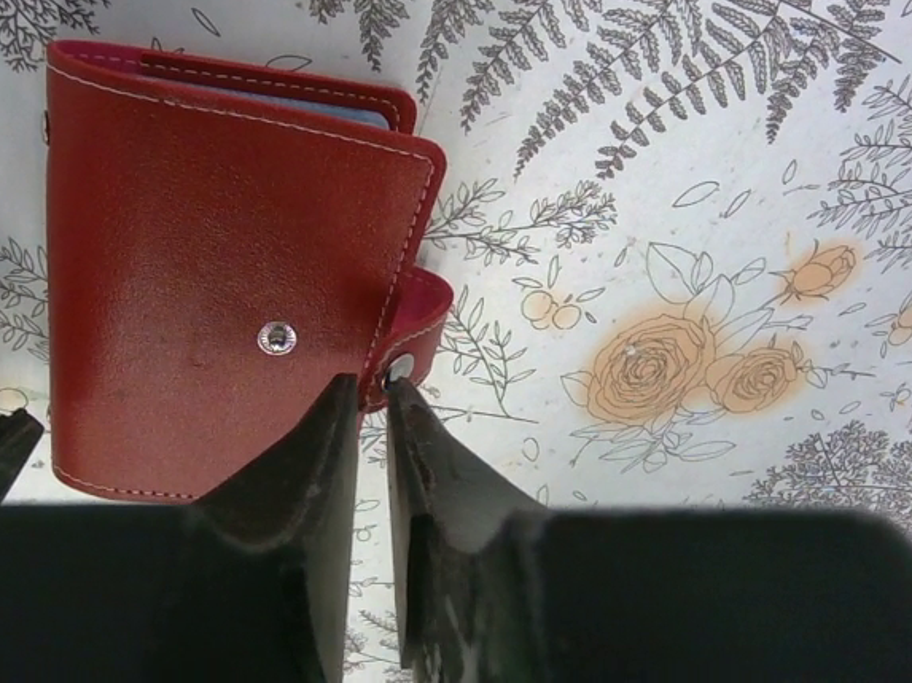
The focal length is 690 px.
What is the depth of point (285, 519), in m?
0.075
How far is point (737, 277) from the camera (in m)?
0.195
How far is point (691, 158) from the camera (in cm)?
17.2
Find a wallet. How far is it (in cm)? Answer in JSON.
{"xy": [244, 177], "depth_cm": 13.4}
